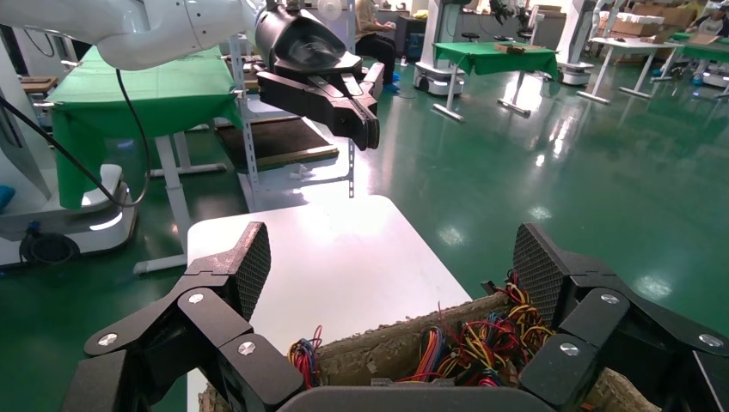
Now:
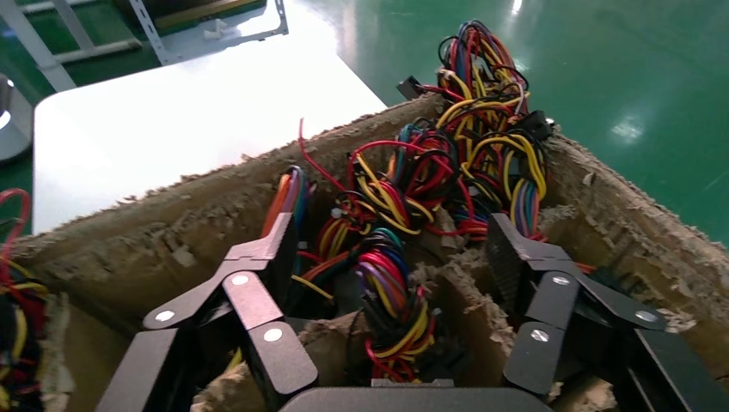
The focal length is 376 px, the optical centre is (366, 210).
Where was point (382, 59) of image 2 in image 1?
[425, 205]
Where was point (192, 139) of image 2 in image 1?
[302, 271]
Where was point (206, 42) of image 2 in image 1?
[289, 180]
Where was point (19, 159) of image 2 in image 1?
[117, 249]
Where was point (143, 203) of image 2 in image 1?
[365, 335]
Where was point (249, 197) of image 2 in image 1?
[409, 338]
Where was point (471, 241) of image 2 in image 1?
hidden
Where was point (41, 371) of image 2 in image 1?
out of view
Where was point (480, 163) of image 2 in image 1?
[529, 335]
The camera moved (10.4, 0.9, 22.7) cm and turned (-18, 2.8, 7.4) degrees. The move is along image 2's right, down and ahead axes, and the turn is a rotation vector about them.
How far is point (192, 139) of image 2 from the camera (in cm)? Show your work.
Same point in image 1: (302, 271)
Lens distortion: small
With the camera's turn undone = (302, 271) rotated by (18, -2.8, -7.4) degrees = (284, 161)
Shift in x = 284 - 192 = 92 px
Pixels from centre = 284 - 366 = -82 px
Depth = (focal length * move right - pixels from centre * move ahead) / shift = (376 * 10.4 - (-82) * 22.7) / 92 = (3910.4 - (-1861.4)) / 92 = 5771.8 / 92 = 62.7 cm
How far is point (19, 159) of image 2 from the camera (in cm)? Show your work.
Same point in image 1: (117, 249)
Lens distortion: small
With the camera's turn undone = (117, 249) rotated by (18, -2.8, -7.4) degrees = (88, 164)
Shift in x = 88 - 19 = 69 px
Pixels from centre = 88 - 366 = -278 px
Depth = (focal length * move right - pixels from centre * move ahead) / shift = (376 * 10.4 - (-278) * 22.7) / 69 = (3910.4 - (-6310.6)) / 69 = 10221 / 69 = 148.1 cm
